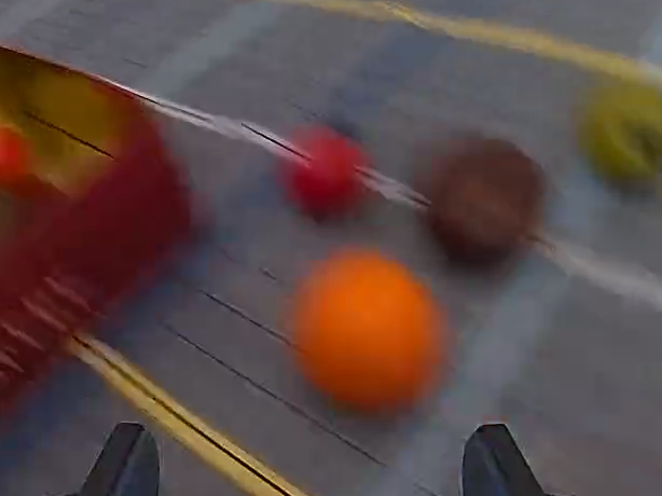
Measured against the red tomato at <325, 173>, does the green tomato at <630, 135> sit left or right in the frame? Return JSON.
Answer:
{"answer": "right"}
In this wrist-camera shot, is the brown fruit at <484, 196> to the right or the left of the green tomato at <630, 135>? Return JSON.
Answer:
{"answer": "left"}
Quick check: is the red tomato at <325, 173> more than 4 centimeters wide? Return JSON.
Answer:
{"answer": false}
